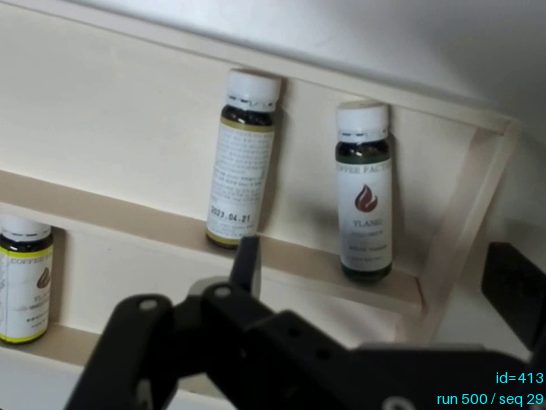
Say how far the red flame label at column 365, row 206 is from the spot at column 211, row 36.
3.9 inches
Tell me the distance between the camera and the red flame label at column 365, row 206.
6.8 inches
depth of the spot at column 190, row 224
8.3 inches
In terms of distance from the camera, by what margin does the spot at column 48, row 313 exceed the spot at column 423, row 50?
3.1 inches
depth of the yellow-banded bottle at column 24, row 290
8.7 inches
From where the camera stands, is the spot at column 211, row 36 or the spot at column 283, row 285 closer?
The spot at column 211, row 36
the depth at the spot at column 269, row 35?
7.0 inches
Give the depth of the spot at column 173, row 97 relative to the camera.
7.6 inches
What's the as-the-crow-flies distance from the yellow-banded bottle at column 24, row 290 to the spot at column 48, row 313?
1.4 inches
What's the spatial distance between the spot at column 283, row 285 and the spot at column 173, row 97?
4.3 inches
